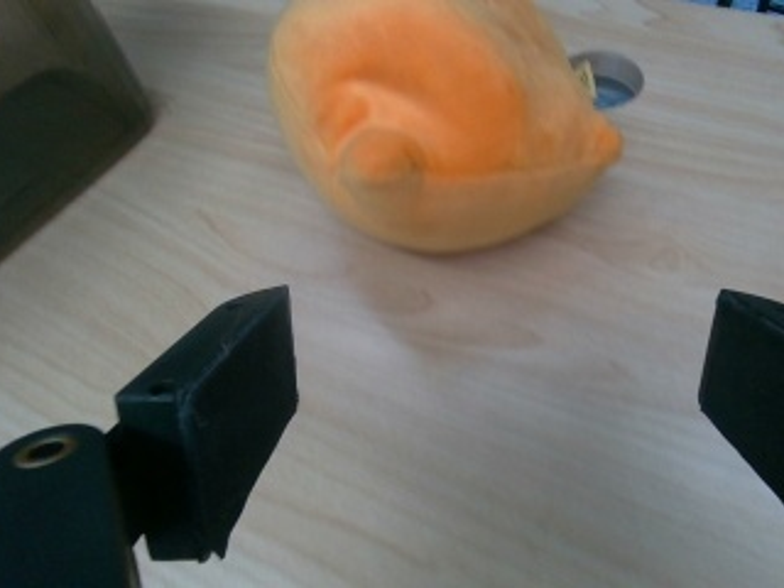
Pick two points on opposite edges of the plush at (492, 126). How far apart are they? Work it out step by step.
Physical size ≈ 12.5 cm
Opposite edges: (282, 126), (613, 126)
Size in the image = 613 − 282 = 331 px
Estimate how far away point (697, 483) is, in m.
0.188
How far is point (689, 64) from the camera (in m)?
0.298
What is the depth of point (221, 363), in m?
0.074
